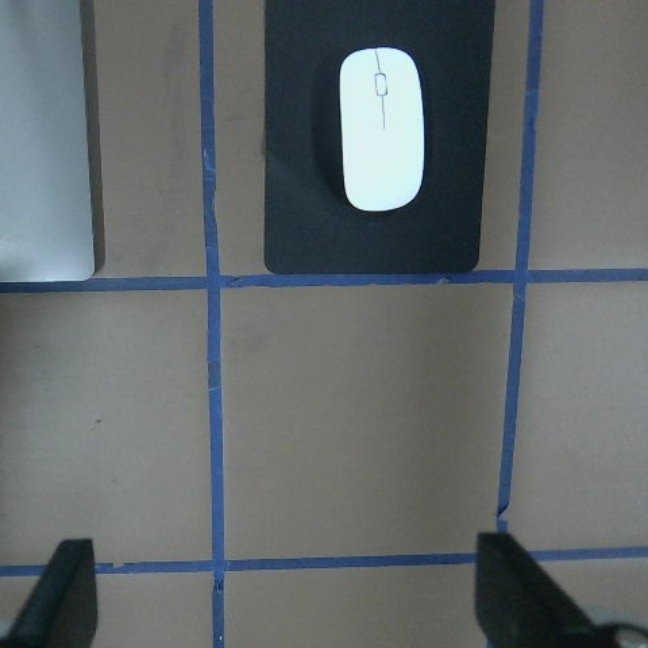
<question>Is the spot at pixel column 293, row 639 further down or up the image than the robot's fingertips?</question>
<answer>down</answer>
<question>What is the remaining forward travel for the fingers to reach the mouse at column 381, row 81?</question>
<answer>30.0 cm</answer>
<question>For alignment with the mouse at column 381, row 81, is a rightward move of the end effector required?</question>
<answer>yes</answer>
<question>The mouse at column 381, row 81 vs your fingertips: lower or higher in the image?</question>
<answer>higher</answer>
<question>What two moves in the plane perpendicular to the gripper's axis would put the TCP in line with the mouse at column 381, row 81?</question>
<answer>right 8.9 cm / up 19.4 cm</answer>
